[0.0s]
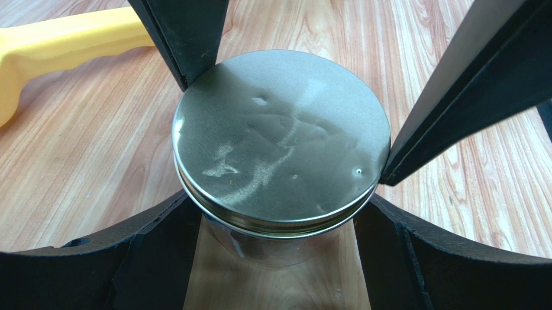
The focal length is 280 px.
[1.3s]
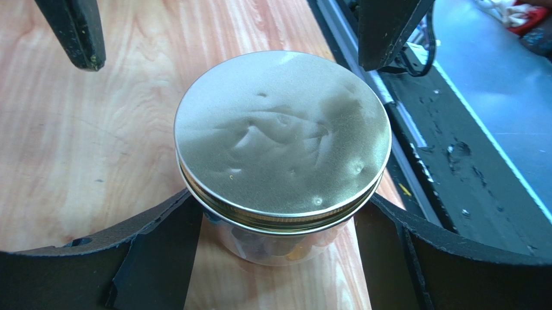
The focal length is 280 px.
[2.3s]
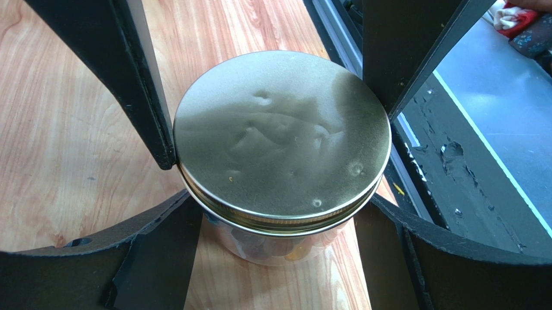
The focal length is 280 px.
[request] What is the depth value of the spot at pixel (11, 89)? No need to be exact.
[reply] Close to 6 inches.
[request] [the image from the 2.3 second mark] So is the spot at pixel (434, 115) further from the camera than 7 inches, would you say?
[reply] yes
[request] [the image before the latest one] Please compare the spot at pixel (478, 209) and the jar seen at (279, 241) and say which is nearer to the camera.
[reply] The jar seen at (279, 241) is the nearer one.
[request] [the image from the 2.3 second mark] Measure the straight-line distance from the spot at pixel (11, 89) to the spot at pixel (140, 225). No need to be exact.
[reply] Approximately 5 inches.
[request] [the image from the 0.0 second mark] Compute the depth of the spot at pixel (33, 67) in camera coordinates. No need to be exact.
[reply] 7 inches from the camera.
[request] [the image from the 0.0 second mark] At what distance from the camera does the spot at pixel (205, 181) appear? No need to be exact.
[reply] It's about 4 inches away.
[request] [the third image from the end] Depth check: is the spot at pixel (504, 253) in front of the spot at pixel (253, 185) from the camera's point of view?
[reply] yes
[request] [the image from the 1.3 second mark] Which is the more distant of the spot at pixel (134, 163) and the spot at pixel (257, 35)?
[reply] The spot at pixel (257, 35) is the more distant one.
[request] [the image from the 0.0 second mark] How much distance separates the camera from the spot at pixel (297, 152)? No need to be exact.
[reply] Its depth is about 4 inches.
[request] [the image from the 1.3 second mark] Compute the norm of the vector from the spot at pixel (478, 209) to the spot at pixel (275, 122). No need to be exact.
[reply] Somewhere around 9 inches.
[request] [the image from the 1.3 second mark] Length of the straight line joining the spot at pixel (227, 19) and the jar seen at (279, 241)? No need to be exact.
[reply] 9 inches or so.
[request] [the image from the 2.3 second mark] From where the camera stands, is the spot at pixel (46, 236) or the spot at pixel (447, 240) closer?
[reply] The spot at pixel (447, 240) is closer to the camera.
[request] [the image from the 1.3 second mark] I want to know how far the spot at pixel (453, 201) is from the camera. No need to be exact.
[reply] It's 9 inches away.
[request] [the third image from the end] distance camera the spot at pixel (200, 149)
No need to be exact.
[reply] It's 4 inches away.
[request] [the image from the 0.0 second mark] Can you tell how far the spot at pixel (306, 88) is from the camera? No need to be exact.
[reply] Around 4 inches.
